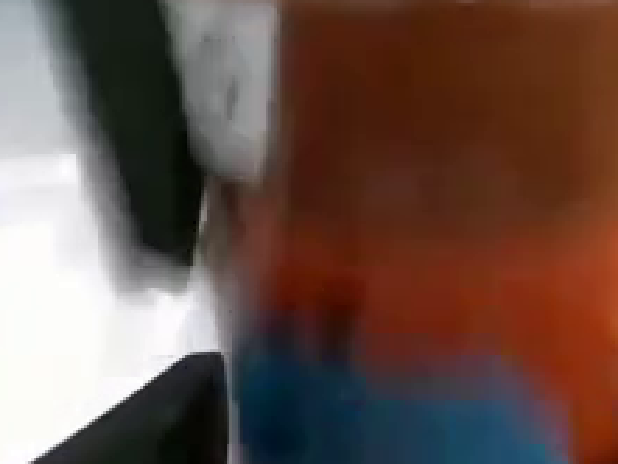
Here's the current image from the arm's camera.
distance from camera to the surface at column 336, row 417? Measure in cm. Tell me briefly.
The surface at column 336, row 417 sits about 8.2 centimetres away.
distance from camera to the surface at column 364, row 311? Measure in cm. Tell me briefly.
The surface at column 364, row 311 sits about 7.6 centimetres away.
distance from camera to the surface at column 118, row 286? Measure in cm. Tell me briefly.
The surface at column 118, row 286 sits about 24.3 centimetres away.
